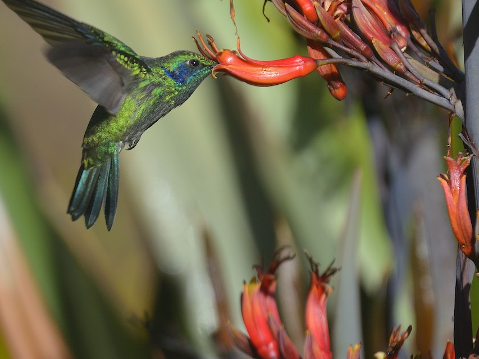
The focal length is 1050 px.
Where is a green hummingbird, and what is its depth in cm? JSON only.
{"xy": [113, 91], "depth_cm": 45.8}
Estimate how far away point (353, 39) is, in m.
0.378
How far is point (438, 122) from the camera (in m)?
0.615
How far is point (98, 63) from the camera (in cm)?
44.6
